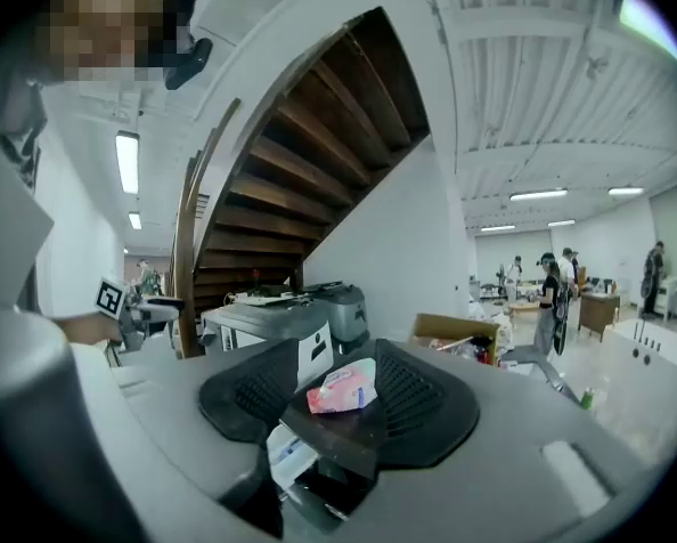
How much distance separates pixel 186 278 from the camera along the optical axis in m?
1.220

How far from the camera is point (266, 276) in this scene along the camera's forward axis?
203.5 centimetres

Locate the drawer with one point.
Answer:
(286, 452)

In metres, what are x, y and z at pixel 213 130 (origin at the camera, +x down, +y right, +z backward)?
(-1.041, -0.950, -0.877)

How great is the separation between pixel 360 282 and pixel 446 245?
0.890 m

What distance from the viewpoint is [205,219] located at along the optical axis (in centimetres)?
102.0

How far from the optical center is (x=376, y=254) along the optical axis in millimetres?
1665

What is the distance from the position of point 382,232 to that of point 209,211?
1.466 meters

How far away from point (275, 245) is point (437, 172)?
1.736m

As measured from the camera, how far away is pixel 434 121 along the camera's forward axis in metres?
0.947

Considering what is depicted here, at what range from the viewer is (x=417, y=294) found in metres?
1.500

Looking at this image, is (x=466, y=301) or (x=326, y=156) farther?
(x=466, y=301)

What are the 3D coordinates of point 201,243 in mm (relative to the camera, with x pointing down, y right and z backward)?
(-193, -1037, -1085)

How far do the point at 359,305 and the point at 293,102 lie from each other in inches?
59.98

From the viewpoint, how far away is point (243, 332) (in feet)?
2.255

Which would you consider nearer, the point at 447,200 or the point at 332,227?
the point at 447,200

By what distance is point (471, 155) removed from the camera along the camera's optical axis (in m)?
1.511

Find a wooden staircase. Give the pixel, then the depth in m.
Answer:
[304,167], 1.096 m

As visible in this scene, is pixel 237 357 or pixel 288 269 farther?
pixel 288 269
